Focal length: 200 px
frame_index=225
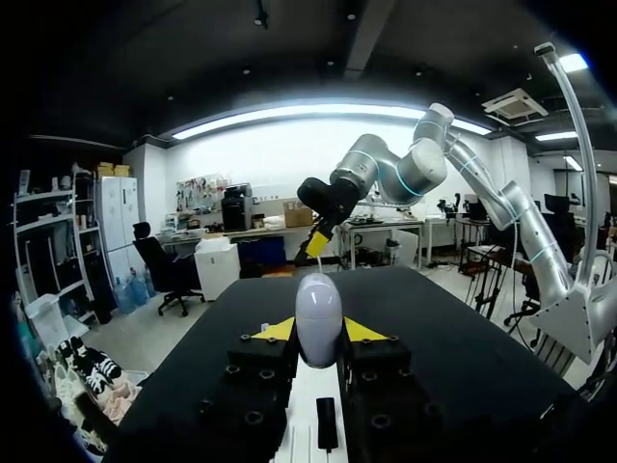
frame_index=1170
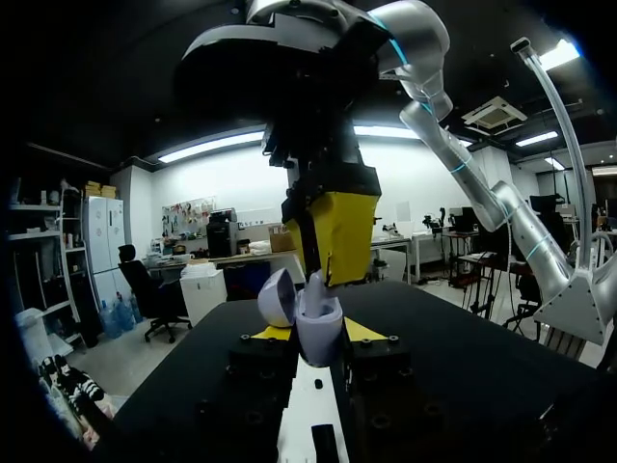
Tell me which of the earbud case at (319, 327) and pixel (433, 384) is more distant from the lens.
pixel (433, 384)

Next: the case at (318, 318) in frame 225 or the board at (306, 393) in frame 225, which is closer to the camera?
case

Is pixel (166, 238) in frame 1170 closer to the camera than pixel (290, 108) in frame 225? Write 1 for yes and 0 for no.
0

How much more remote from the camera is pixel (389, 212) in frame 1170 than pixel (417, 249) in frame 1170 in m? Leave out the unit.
0.49

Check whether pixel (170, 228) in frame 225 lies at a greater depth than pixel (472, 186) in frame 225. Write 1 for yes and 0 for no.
1

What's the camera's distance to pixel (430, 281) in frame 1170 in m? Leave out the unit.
2.82

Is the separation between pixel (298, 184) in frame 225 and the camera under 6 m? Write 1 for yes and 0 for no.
1

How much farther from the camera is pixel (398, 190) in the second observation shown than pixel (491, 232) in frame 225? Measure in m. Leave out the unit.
2.42

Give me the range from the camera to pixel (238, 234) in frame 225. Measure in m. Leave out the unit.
2.55

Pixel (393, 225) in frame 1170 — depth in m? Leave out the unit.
2.58

